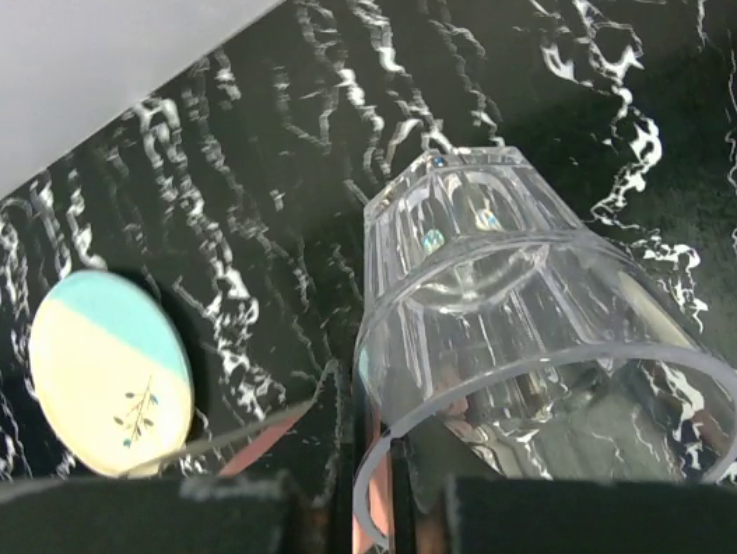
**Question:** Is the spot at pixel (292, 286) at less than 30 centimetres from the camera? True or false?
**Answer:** False

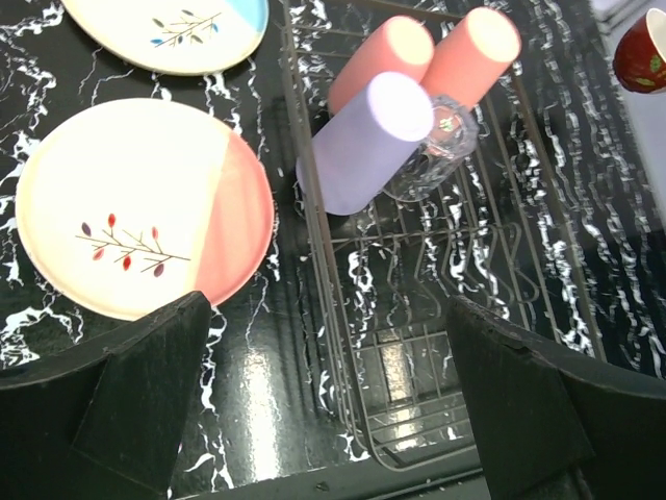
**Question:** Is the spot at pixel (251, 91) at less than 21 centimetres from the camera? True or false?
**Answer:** False

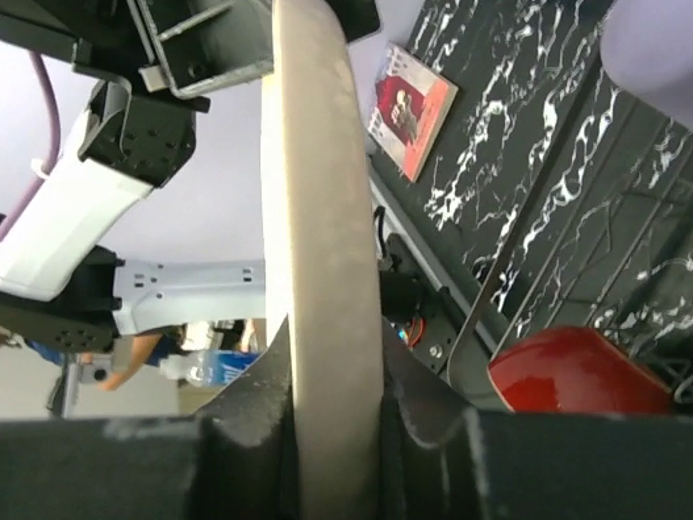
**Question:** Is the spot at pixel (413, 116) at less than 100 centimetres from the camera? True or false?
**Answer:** True

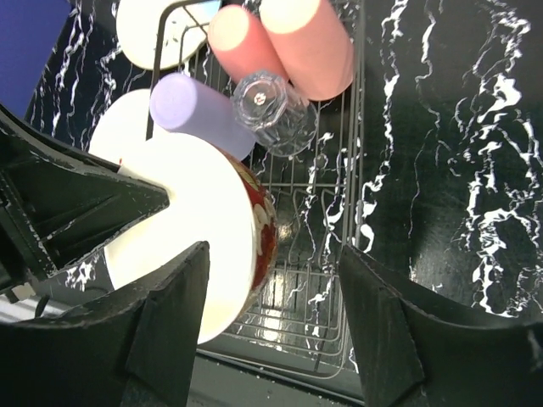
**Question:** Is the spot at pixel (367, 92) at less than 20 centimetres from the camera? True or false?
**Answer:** False

